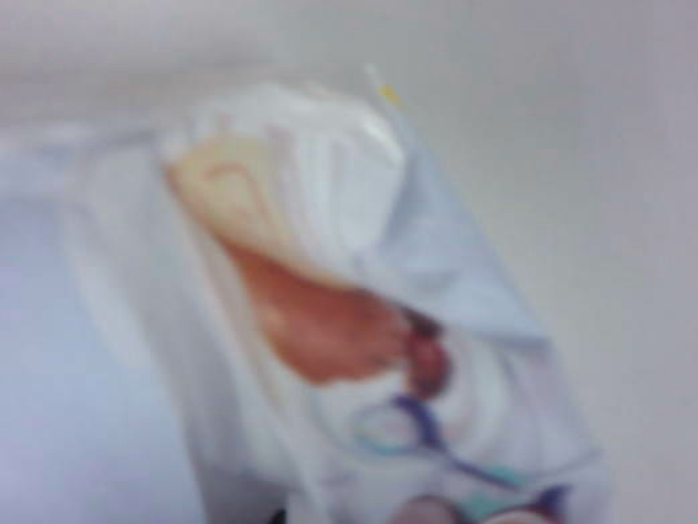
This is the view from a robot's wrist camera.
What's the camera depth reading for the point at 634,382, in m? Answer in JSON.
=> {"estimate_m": 0.162}
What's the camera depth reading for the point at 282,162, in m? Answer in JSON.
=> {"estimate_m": 0.123}
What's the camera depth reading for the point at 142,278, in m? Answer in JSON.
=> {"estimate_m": 0.113}
